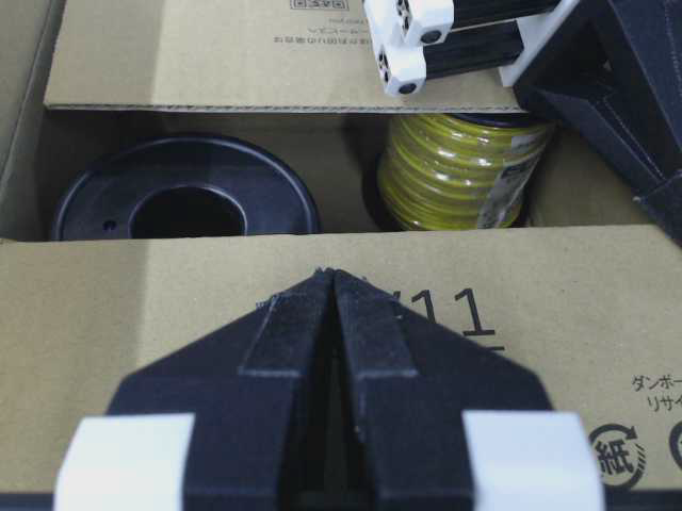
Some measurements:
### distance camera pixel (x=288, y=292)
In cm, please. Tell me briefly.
In camera coordinates, pixel (x=288, y=292) has a depth of 14 centimeters.

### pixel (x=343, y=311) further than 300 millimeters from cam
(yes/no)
No

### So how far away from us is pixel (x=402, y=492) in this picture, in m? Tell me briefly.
Pixel (x=402, y=492) has a depth from the camera of 0.07 meters.

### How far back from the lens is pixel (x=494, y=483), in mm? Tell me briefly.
Seen from the camera, pixel (x=494, y=483) lies at a depth of 78 millimeters.

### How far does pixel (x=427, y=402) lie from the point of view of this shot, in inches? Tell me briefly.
Pixel (x=427, y=402) has a depth from the camera of 3 inches.

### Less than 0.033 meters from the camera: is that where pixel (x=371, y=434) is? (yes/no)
No

